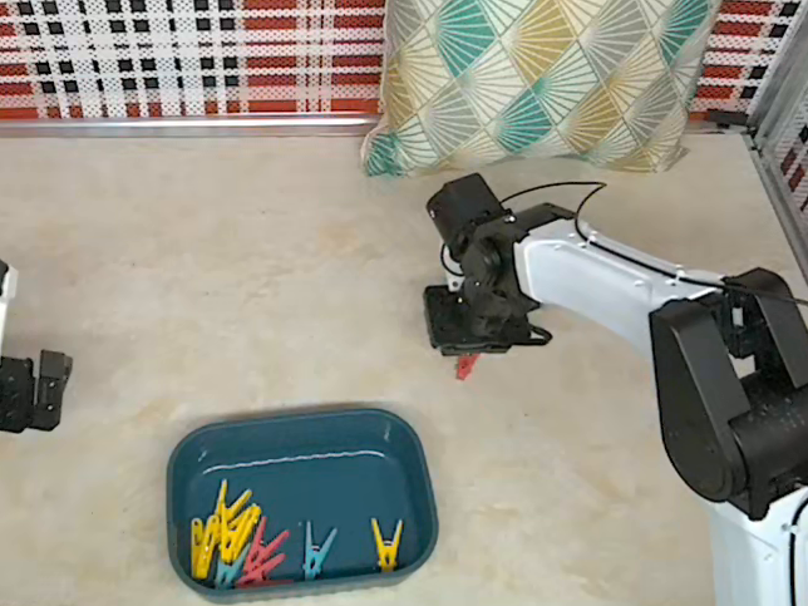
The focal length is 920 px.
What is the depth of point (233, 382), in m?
0.998
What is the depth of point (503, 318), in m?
0.873
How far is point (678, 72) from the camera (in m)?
1.046
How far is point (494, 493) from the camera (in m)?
0.923
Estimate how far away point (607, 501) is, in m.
0.911
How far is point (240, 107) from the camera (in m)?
1.288
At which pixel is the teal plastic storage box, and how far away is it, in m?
(372, 462), 0.933 m
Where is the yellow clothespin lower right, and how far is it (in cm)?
(387, 550), 86.6 cm
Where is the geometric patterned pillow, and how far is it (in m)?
(566, 24), 0.956 m
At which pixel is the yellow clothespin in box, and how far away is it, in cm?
(226, 532), 86.7 cm
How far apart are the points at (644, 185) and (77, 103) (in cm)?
76.8
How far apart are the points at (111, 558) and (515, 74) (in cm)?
65.2
